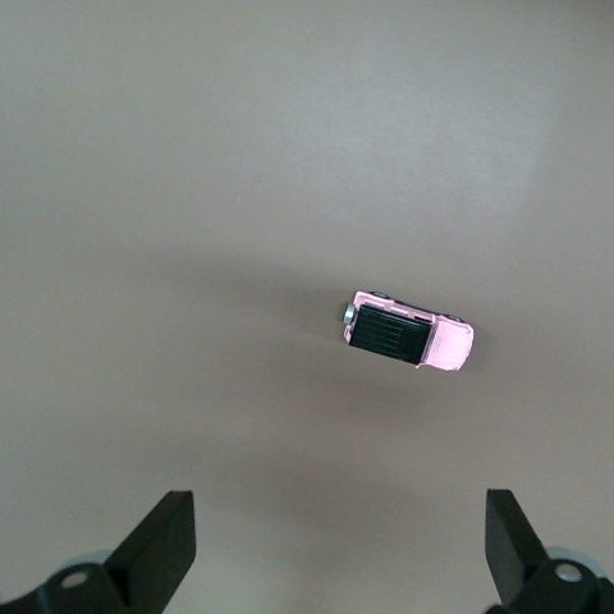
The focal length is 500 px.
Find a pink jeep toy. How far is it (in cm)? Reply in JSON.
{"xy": [386, 326], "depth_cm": 46.0}
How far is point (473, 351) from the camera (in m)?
0.516
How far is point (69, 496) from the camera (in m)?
0.553
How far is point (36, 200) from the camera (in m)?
0.482
